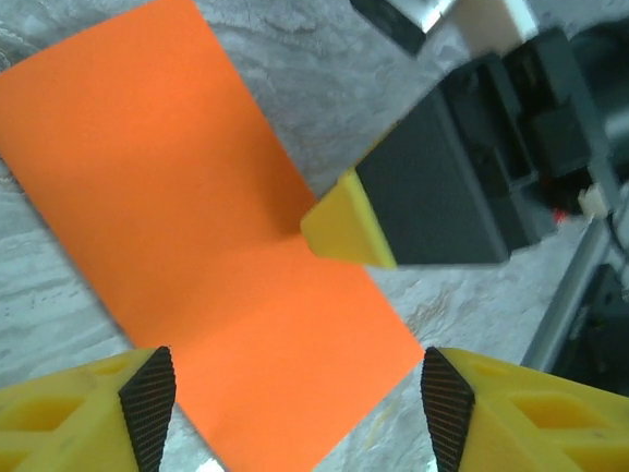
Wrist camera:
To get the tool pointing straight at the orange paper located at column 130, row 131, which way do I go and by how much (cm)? 6.6 to the left, 2.8 up
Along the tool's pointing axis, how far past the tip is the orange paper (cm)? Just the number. 9.5
